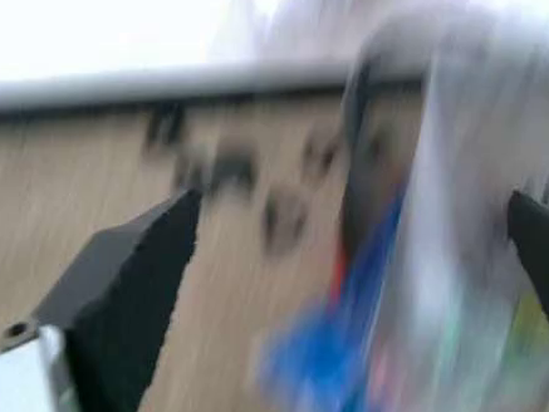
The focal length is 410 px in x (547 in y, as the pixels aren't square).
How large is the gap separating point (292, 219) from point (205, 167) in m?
0.136

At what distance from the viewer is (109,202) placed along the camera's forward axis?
55.8 centimetres

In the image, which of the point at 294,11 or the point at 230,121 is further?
the point at 230,121

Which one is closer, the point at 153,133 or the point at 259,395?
the point at 259,395

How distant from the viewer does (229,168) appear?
0.596 m

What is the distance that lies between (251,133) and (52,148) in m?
0.273

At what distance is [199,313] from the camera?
498mm

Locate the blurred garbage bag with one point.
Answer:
(470,280)

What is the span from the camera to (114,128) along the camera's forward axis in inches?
24.07

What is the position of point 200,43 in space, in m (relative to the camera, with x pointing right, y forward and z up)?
(-0.096, 0.552, 0.161)

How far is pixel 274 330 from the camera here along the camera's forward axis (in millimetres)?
491

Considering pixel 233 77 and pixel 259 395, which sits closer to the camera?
pixel 259 395

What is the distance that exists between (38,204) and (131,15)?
0.215m

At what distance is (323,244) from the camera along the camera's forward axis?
1.811 feet

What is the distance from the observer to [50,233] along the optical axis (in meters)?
0.534

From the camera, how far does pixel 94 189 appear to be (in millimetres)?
566

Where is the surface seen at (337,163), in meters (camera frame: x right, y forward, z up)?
(0.097, 0.619, 0.048)

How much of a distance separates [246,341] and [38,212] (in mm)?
293
